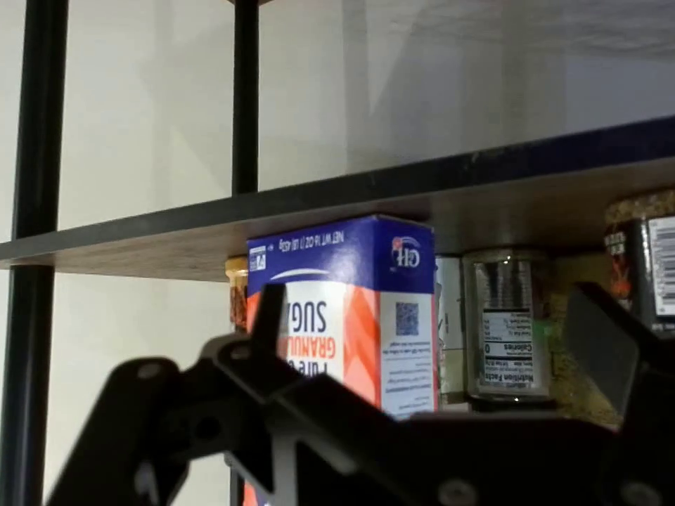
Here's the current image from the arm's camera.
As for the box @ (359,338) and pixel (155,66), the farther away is pixel (155,66).
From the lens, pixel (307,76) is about 751 mm away.
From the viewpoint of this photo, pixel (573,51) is 561 mm away.
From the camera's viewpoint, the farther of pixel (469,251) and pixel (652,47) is pixel (652,47).
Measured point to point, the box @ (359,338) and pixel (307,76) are 617 mm apart.
